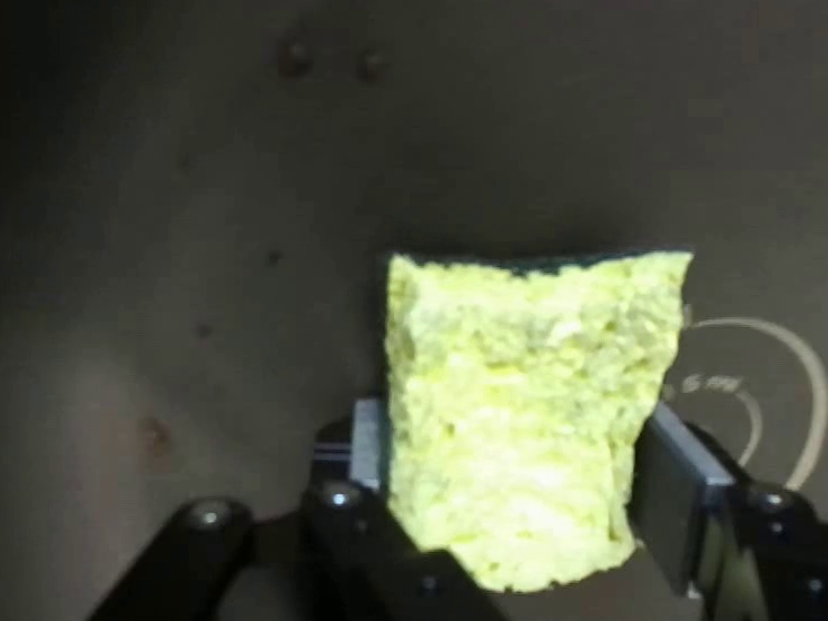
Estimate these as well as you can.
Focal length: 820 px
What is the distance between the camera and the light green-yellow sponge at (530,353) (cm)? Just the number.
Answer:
14.2
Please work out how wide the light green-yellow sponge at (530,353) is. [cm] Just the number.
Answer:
4.6
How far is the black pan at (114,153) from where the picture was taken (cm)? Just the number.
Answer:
13.8
